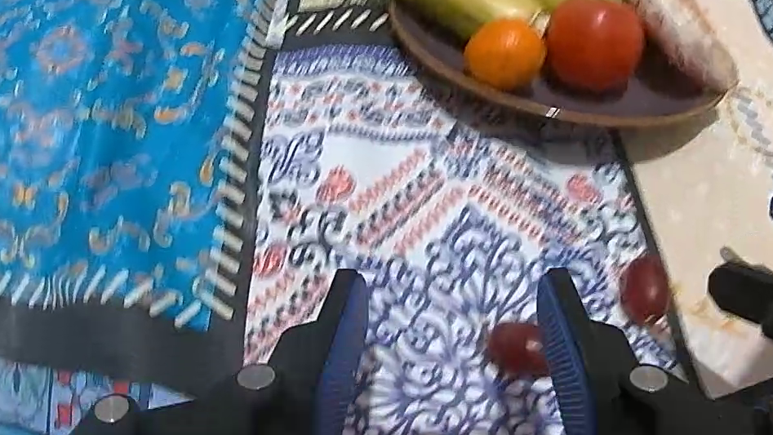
The vertical direction in the picture that takes the red tomato at <597, 39> to the patchwork cloth at <170, 113> is down.
Since the small orange at <505, 54> won't move, the patchwork cloth at <170, 113> must go to the right in the image to meet it.
Given the location of the dark plate at <659, 95>, the move that brings the small orange at <505, 54> there in camera terms is 8.5 centimetres to the right, 1.0 centimetres down and 4.2 centimetres forward.
To place the patchwork cloth at <170, 113> at the red tomato at <597, 39>, the robot would have to move it horizontally to the right in the image.
